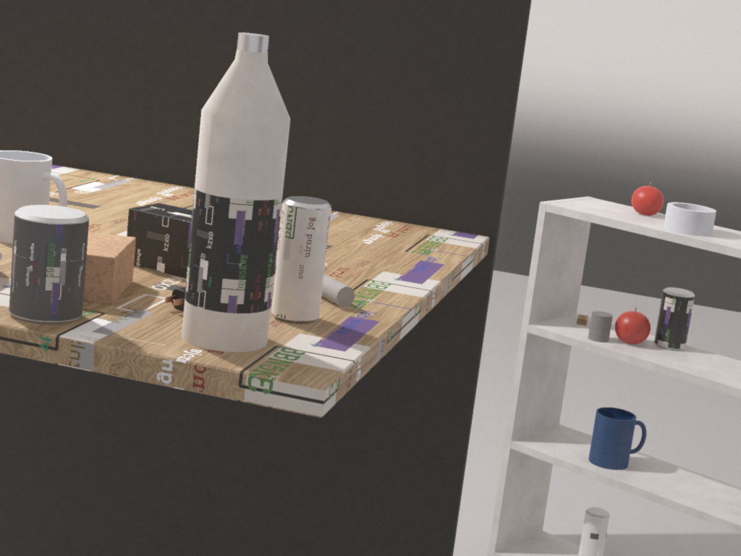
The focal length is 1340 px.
The distance between the lens and the mug at (24, 186) is 1.67 metres.
The distance between the lens and the can at (301, 259) is 1.45 metres.
The distance between the lens and the spot at pixel (42, 176) is 1.68 metres.
The distance between the lens and the bottle at (236, 205) is 1.31 metres.
The distance between the lens and the spot at pixel (24, 161) is 1.66 metres.
The distance between the lens and the spot at pixel (228, 56) is 2.15 metres.
Measured from the camera, the spot at pixel (446, 393) is 2.17 metres away.
